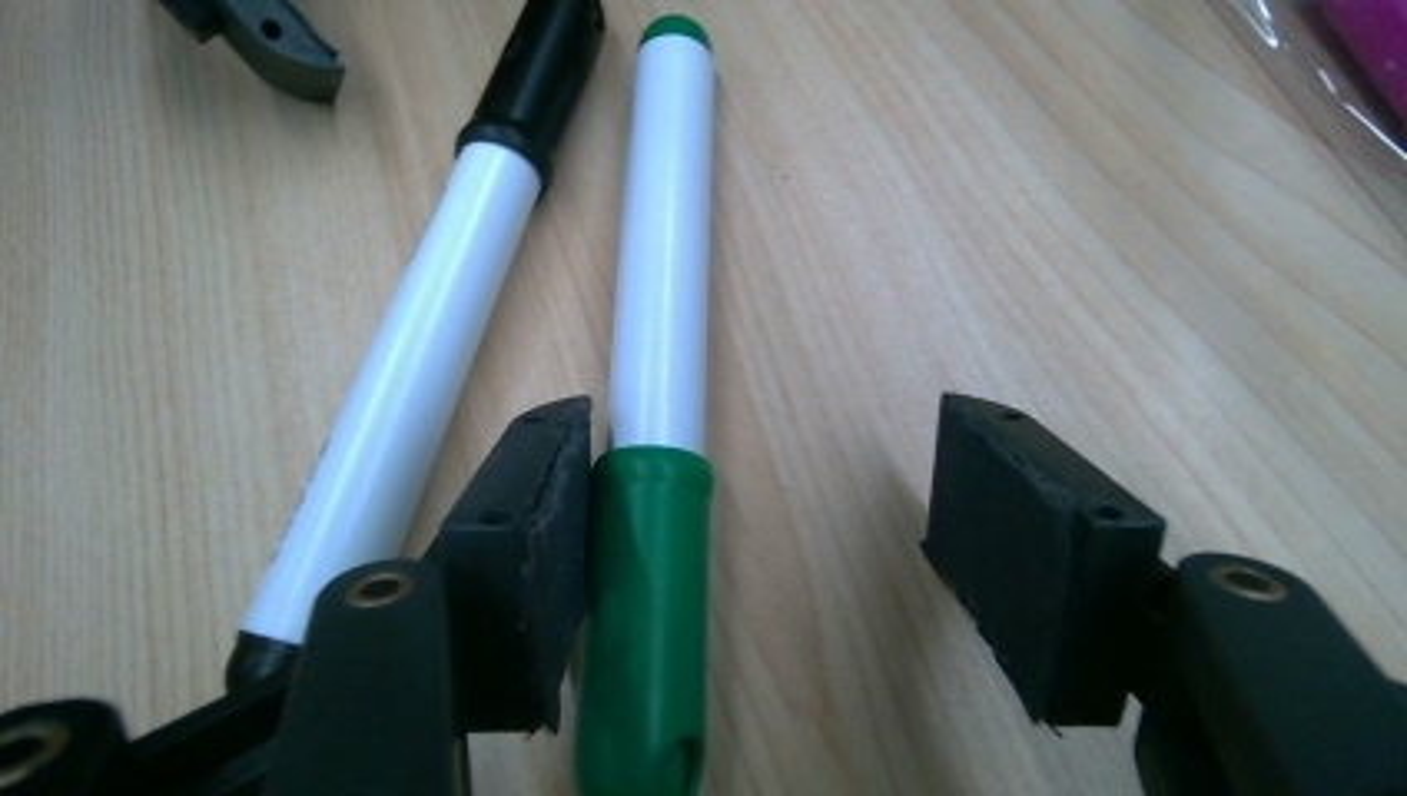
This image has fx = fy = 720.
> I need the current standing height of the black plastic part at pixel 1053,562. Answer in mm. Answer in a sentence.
The black plastic part at pixel 1053,562 rises 38 mm from the table.
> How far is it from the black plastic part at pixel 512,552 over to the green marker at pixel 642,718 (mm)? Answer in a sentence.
Measured point to point, the black plastic part at pixel 512,552 and the green marker at pixel 642,718 are 27 mm apart.
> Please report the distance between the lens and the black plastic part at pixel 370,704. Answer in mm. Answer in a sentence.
The range from the camera to the black plastic part at pixel 370,704 is 56 mm.
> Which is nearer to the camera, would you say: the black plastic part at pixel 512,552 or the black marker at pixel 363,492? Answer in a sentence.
Of the black marker at pixel 363,492 and the black plastic part at pixel 512,552, the one nearer the lens is the black plastic part.
